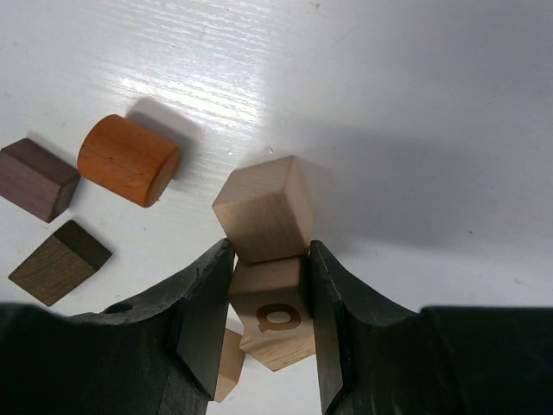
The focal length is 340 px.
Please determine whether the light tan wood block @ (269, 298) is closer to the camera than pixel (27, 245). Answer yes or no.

Yes.

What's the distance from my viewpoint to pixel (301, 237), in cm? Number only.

12.8

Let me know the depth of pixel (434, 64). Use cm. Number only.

11.7

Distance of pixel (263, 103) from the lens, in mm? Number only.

133

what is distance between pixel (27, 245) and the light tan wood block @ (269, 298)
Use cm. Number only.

16.5

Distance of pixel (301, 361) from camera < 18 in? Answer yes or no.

Yes.

